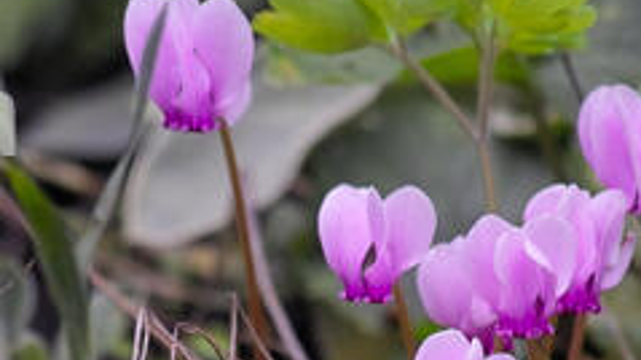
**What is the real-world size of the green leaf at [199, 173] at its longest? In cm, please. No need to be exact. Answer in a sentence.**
Based on the photo, the length of the green leaf at [199, 173] is estimated at 7 cm.

